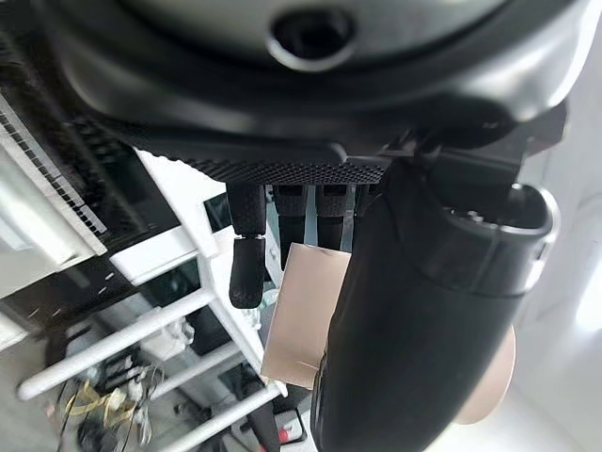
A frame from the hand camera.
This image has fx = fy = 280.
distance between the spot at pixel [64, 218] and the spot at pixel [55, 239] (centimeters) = 4.5
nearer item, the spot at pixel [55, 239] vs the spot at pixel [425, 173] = spot at pixel [425, 173]
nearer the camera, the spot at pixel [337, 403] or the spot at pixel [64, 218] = spot at pixel [337, 403]
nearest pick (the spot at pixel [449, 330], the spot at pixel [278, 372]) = spot at pixel [449, 330]
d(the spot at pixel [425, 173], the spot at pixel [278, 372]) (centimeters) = 12.9
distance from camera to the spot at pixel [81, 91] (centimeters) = 5.4
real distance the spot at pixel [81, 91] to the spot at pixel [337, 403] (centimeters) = 10.3
